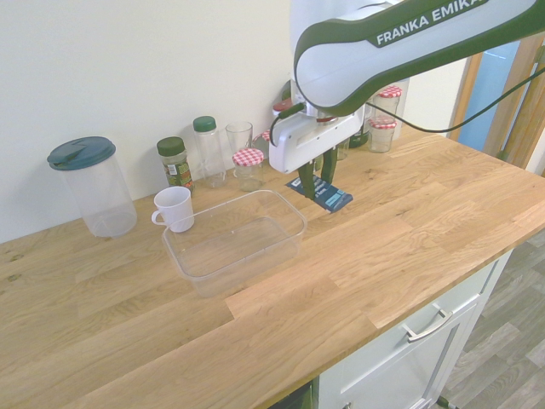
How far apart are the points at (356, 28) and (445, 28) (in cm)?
7.7
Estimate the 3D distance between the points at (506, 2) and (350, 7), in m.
0.195
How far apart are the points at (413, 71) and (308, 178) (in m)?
0.295
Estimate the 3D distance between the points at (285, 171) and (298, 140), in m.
0.051
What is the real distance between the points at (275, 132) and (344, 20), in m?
0.183
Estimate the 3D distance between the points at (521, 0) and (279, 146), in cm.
31.0
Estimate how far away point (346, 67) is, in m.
0.326
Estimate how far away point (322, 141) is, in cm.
54.2
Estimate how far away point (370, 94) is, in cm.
33.6
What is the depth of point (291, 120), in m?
0.492
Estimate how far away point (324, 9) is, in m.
0.404
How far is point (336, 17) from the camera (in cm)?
41.0
